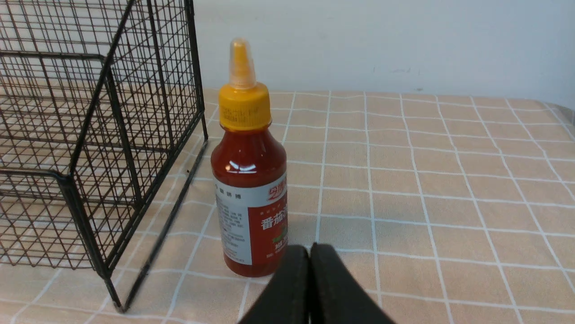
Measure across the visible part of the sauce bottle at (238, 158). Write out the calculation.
True span ≈ 5.1 cm
Opposite edges: (210, 159), (286, 157)
Span in the image = √((286 - 210)² + (159 - 157)²) = 76 px
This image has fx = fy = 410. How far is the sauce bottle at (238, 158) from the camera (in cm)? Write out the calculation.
Distance = focal length × true span / span in the image = 410 × 5.1 / 76 = 27.5 cm
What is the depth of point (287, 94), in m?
0.599
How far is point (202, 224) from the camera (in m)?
0.369
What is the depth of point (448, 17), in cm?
54.5
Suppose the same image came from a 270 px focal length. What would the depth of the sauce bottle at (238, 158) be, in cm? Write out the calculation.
Distance = focal length × true span / span in the image = 270 × 5.1 / 76 = 18.1 cm
